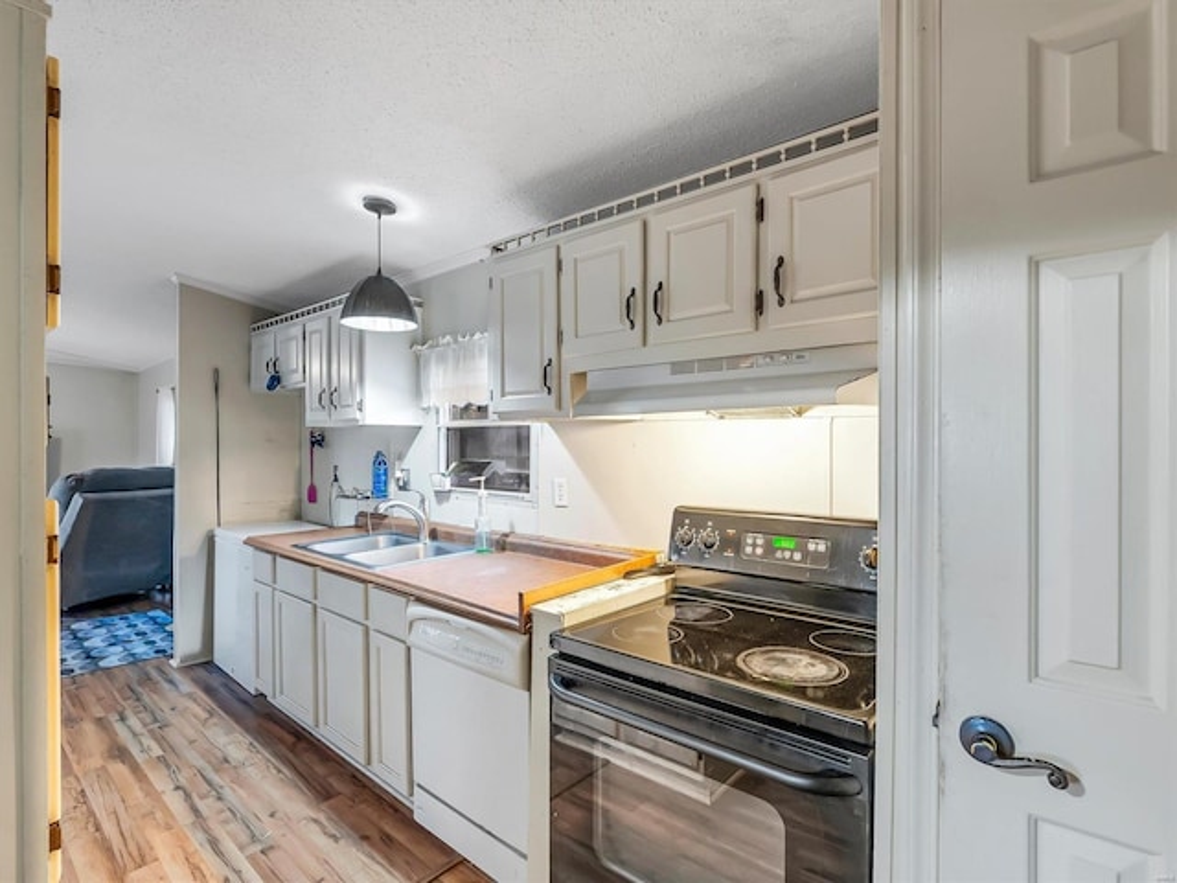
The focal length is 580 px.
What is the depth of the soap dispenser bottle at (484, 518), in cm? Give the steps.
Edge pixels: (483, 476), (483, 552)
Real span ≈ 33.1 cm
Span in pixels = 552 - 476 = 76 px
Depth = focal length × real span / span in pixels = 580 × 33.1 / 76 = 252.6 cm
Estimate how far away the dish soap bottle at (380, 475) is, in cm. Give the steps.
Edge pixels: (380, 450), (380, 500)
Real span ≈ 27.3 cm
Span in pixels = 500 - 450 = 50 px
Depth = focal length × real span / span in pixels = 580 × 27.3 / 50 = 316.7 cm
